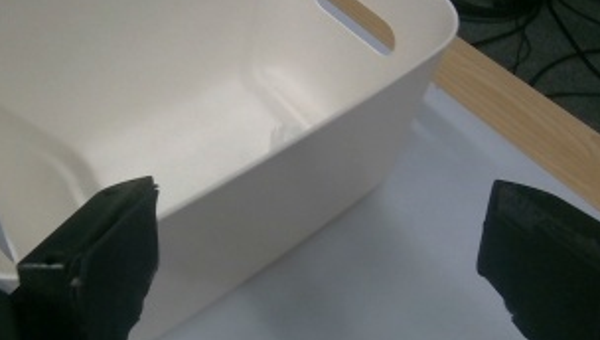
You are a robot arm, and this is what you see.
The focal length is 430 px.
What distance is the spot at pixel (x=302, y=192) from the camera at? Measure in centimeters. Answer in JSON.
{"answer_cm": 23.0}
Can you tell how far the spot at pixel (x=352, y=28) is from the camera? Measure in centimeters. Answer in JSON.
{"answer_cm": 45.9}
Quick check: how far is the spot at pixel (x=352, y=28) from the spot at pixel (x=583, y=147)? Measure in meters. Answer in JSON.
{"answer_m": 0.247}
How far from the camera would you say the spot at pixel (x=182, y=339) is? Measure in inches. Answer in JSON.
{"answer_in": 10.6}
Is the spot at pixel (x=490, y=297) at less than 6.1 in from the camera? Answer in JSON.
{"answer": false}
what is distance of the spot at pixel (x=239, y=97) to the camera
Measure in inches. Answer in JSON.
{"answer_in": 15.2}
